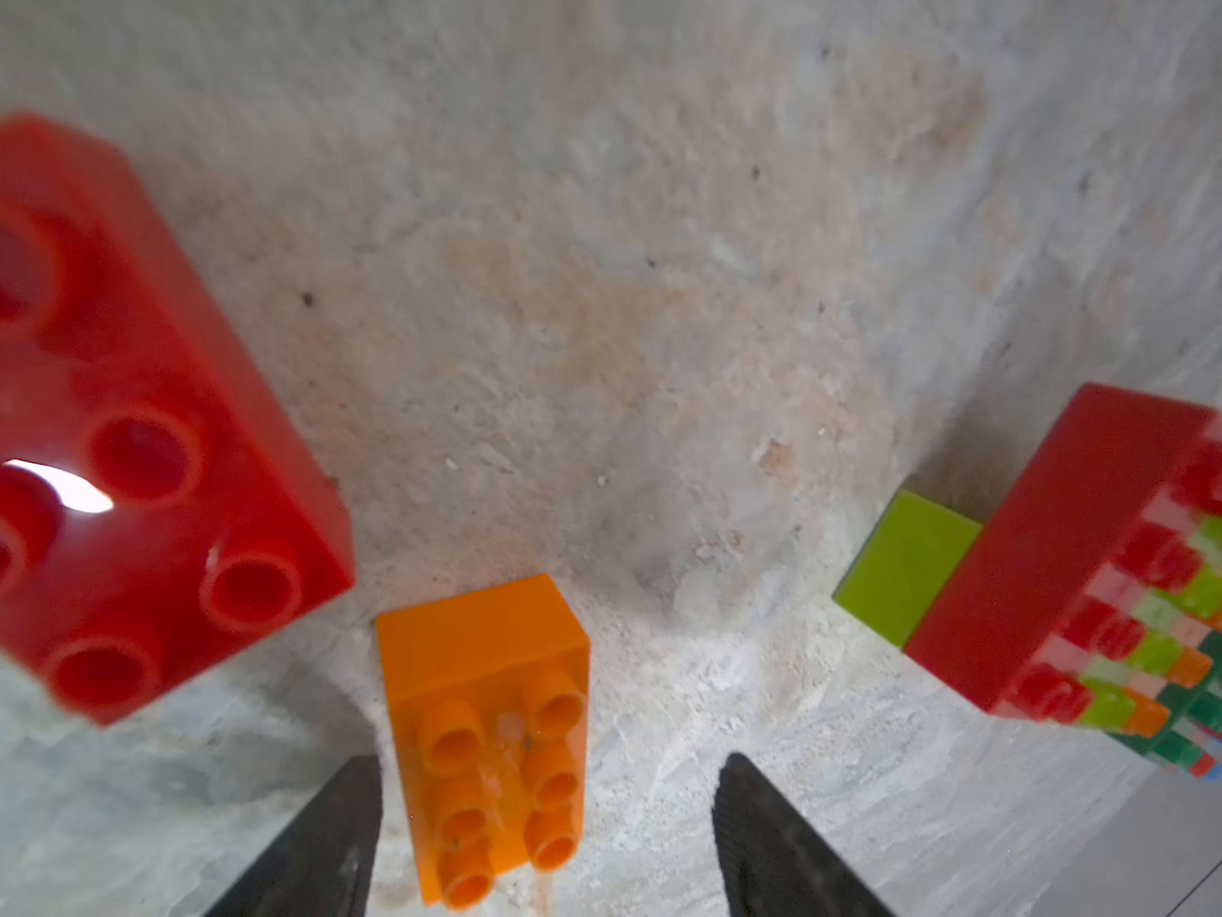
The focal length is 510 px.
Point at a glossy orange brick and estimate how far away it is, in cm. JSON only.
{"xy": [484, 657], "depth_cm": 7.4}
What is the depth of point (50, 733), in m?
0.069
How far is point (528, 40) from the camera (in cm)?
6.0
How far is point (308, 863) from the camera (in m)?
0.068
